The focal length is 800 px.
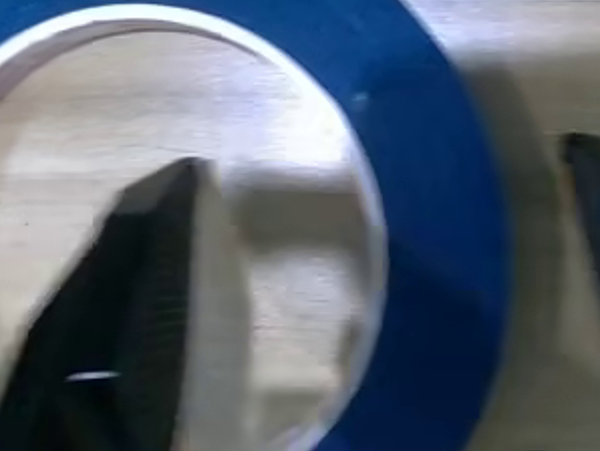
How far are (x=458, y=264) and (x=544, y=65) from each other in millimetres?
37

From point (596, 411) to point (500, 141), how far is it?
49 mm

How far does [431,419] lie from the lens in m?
0.136

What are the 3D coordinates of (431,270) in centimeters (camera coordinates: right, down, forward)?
(2.2, 0.7, 13.3)

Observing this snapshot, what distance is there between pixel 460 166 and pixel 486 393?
0.038m

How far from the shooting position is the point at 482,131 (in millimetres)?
130

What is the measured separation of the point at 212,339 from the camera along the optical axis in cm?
14.7

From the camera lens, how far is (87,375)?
0.083 meters

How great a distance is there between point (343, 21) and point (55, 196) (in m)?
0.062

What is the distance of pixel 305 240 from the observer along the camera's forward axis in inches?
5.64

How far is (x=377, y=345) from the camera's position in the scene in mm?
136

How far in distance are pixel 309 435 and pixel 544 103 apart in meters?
0.069

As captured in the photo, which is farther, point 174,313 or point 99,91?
point 99,91

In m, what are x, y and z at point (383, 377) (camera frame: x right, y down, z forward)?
(0.014, 0.025, 0.136)

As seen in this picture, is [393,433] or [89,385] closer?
[89,385]

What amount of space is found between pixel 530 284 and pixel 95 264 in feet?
0.245

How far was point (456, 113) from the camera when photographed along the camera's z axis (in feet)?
0.429

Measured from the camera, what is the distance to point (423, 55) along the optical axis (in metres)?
0.131

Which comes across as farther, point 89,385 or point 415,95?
point 415,95

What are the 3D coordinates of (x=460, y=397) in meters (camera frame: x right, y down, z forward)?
(0.027, 0.028, 0.135)

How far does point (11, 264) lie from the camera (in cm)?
15.1
